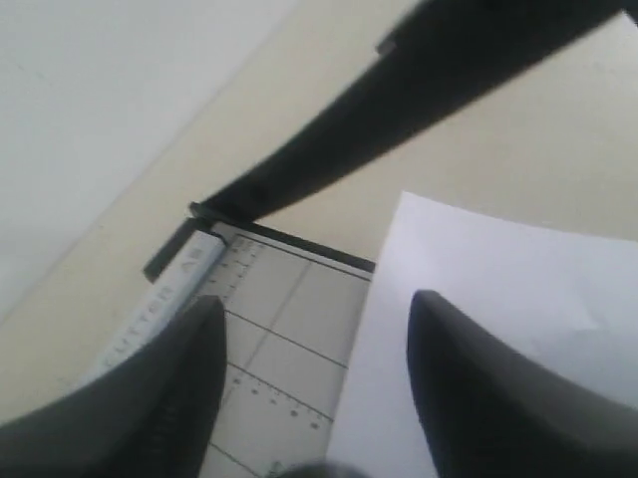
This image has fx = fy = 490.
Prompt: Give me the range from the camera to the point at <317, 239>. In millimeters, please.
Response: 299

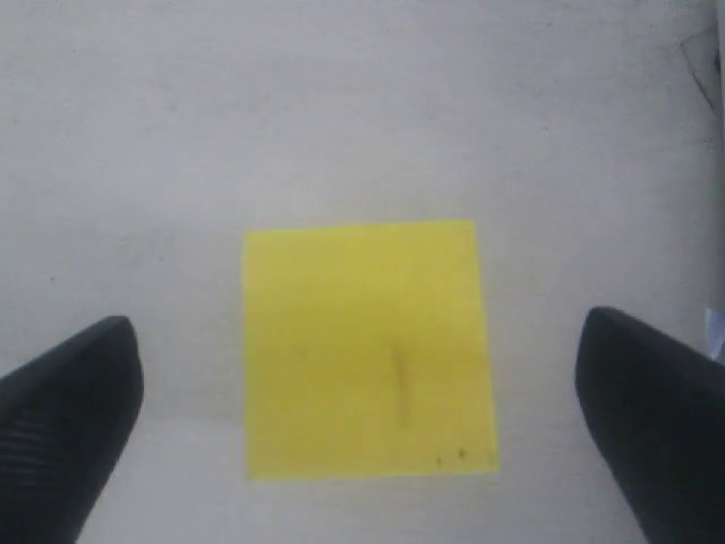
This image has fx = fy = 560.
Prompt: Give me the range from the camera to the point at <450, 356>. In millimeters, please.
Response: 144

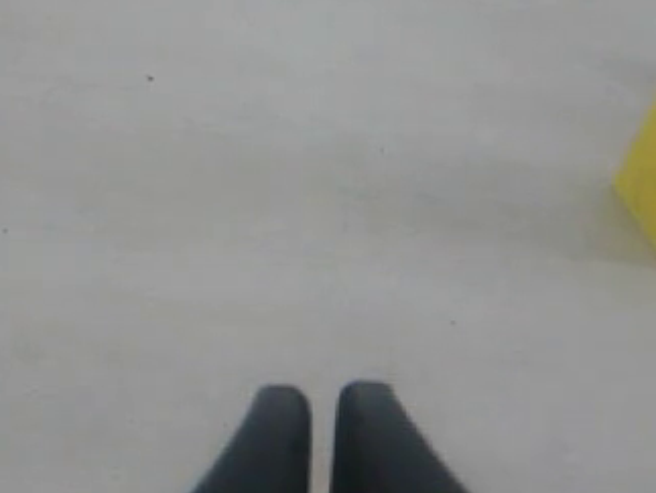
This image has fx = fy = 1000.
Prompt: Give me the range from the camera to the point at <23, 423>. In millimeters, please.
Response: 310

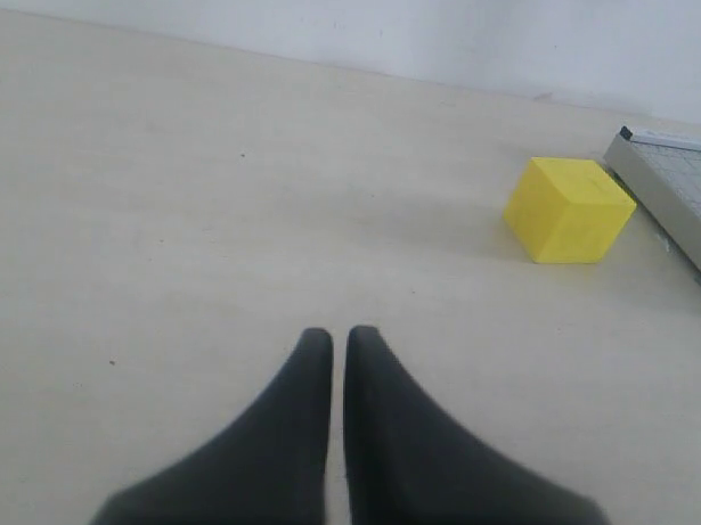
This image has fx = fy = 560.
Prompt: Give me the range from the camera to the point at <124, 204>. In millimeters, please.
Response: 394

